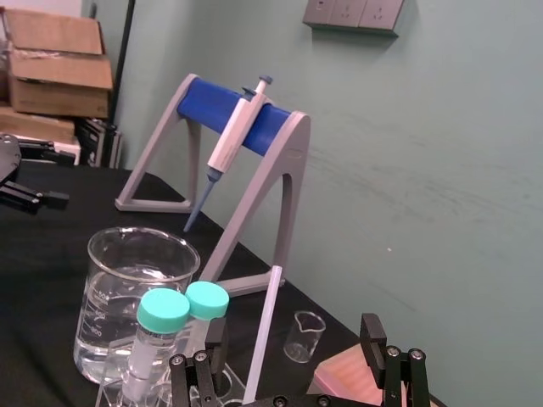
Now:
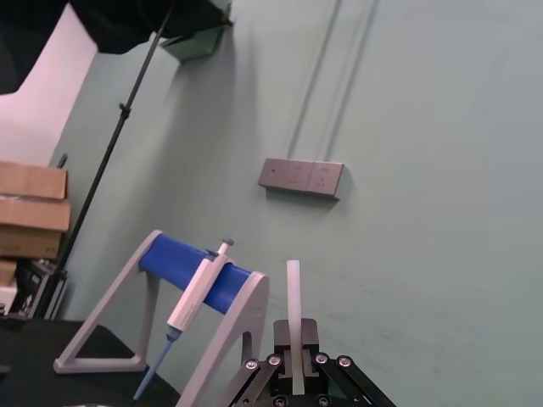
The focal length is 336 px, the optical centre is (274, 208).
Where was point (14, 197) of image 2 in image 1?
[55, 53]
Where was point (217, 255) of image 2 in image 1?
[254, 94]
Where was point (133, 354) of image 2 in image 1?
[184, 198]
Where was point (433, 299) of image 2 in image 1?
[493, 151]
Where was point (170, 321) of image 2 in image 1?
[210, 163]
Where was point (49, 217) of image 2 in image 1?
[92, 75]
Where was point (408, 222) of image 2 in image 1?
[481, 60]
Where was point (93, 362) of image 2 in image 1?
[149, 203]
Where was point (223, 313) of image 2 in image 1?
[262, 155]
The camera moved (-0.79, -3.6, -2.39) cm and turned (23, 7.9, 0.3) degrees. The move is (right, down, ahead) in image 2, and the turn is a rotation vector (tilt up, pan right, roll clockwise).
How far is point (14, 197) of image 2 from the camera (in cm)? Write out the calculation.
Match in image 1: (55, 53)
Lens distortion: small
Without the rotation = (55, 53) rotated by (-23, -7.9, -0.3) degrees = (8, 191)
Shift in x = 8 − 14 = -6 px, too small to triangulate
Estimated depth ≈ 157.4 cm
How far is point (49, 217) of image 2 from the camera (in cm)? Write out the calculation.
Match in image 1: (92, 75)
Lens distortion: small
Without the rotation = (92, 75) rotated by (-23, -7.9, -0.3) degrees = (43, 213)
Shift in x = 43 − 49 = -6 px, too small to triangulate
Estimated depth ≈ 165.2 cm
